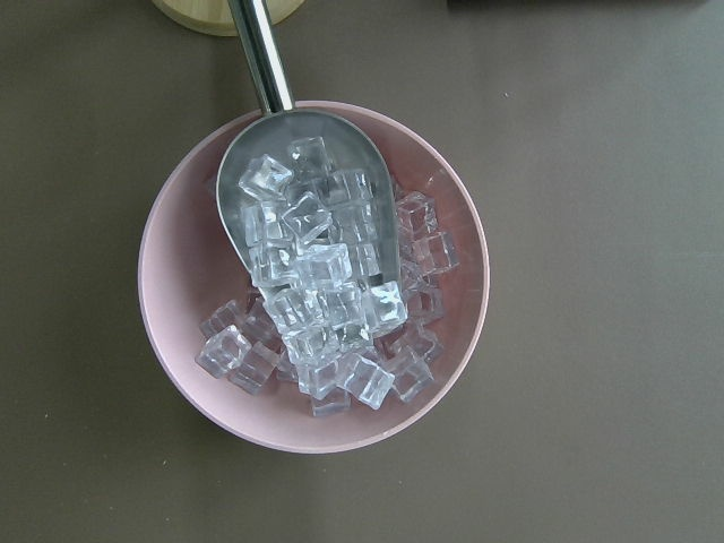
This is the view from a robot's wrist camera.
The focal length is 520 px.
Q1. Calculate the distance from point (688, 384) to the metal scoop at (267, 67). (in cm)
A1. 36.8 centimetres

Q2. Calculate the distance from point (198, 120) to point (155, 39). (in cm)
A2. 7.1 centimetres

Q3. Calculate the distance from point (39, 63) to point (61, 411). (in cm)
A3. 26.8 centimetres

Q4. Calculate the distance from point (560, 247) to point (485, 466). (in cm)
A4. 17.4 centimetres

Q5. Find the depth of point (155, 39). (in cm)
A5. 40.0 centimetres

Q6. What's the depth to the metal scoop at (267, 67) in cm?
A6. 27.6 centimetres

